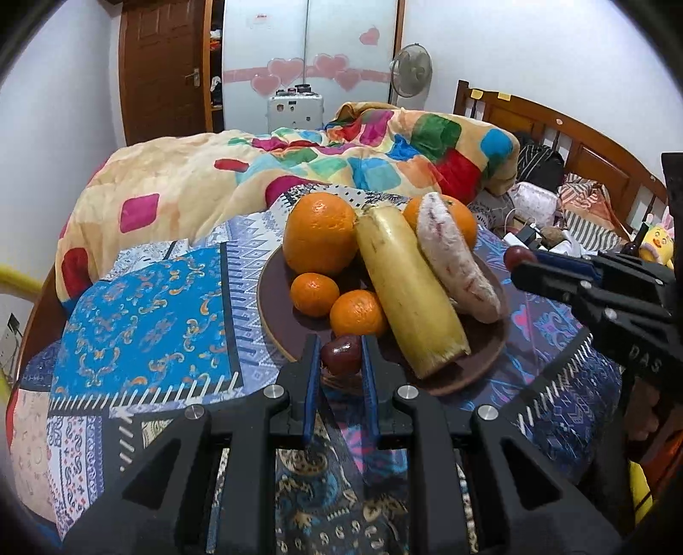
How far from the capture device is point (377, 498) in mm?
96

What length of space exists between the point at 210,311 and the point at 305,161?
494mm

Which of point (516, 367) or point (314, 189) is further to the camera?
point (314, 189)

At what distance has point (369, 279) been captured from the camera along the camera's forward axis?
0.701 feet

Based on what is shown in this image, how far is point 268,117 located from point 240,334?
1.65 meters

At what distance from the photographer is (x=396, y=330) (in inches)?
5.45

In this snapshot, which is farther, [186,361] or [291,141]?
[291,141]

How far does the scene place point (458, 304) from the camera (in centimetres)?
14.2

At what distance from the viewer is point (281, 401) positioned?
0.240 ft

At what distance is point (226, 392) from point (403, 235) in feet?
0.47

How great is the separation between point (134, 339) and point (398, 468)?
213 mm

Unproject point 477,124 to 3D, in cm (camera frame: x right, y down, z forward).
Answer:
(36.1, -40.5, 55.1)

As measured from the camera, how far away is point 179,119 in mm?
1755

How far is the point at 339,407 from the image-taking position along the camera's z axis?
5.46 inches

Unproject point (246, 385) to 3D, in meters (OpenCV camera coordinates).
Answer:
(-0.060, 0.069, 0.147)

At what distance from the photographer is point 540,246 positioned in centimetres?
55.6

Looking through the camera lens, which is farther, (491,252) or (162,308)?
(491,252)

